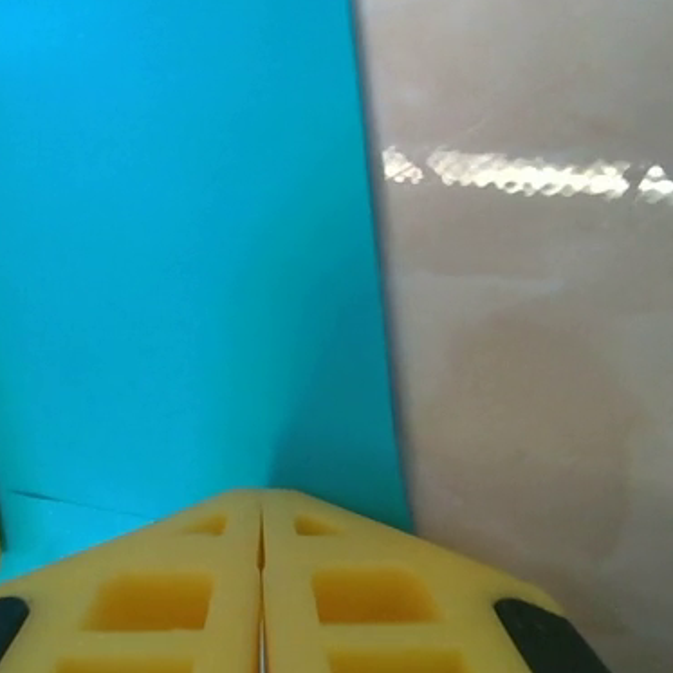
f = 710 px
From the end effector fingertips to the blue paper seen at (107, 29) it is 7.0 cm.
